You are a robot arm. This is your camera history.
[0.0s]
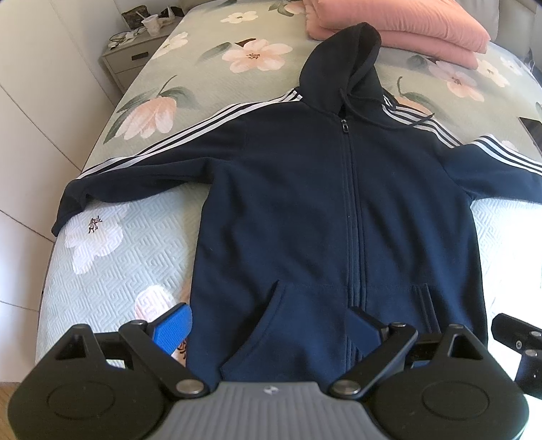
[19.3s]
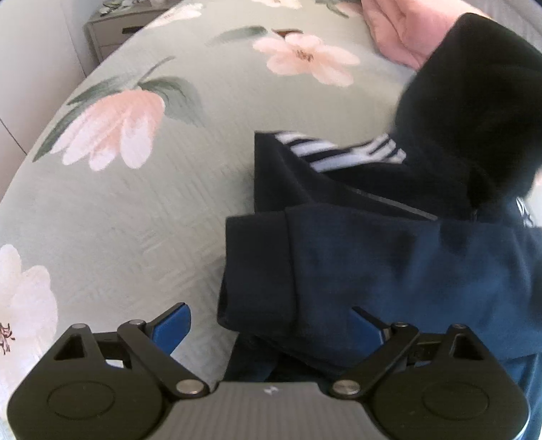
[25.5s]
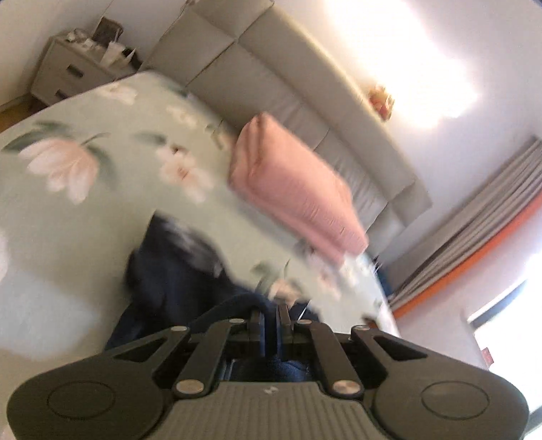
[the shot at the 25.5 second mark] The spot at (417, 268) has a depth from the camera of 194.8 cm.
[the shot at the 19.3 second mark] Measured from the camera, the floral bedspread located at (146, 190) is 25.7 cm away.
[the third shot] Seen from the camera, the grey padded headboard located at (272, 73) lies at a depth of 116.1 cm.
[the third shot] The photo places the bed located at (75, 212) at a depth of 33.8 cm.
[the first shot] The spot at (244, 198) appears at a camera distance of 43.4 cm.
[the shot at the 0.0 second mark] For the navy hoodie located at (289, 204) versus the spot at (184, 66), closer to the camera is the navy hoodie located at (289, 204).
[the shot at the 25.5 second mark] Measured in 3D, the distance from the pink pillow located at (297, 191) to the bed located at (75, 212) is 69.9 cm.
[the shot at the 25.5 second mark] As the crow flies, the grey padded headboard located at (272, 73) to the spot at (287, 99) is 15.3 cm.
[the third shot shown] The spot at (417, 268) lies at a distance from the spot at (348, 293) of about 125.9 cm.
